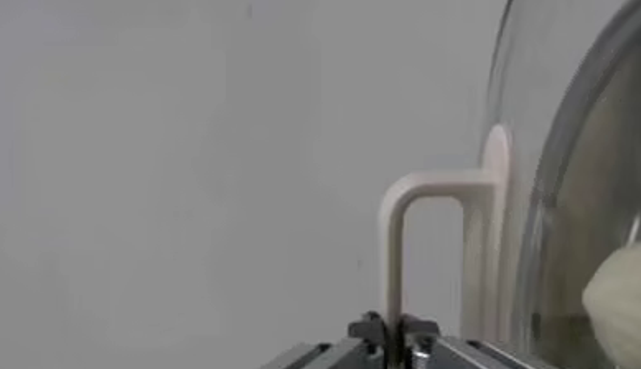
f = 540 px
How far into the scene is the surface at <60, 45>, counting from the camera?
0.55 meters
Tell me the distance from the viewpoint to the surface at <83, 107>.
0.56 meters
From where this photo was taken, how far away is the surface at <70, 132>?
0.56 meters
